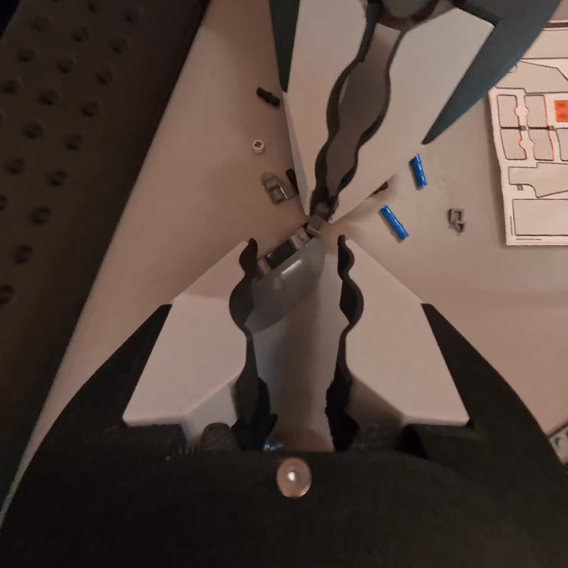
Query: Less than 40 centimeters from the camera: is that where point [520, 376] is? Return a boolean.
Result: True
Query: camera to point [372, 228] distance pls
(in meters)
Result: Approx. 0.18 meters.
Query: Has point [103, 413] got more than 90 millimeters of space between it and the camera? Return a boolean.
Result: False
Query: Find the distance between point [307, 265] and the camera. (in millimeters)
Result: Approx. 162 millimeters.
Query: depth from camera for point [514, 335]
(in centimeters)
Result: Approx. 17 centimeters.
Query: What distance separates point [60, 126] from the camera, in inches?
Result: Approx. 7 inches.
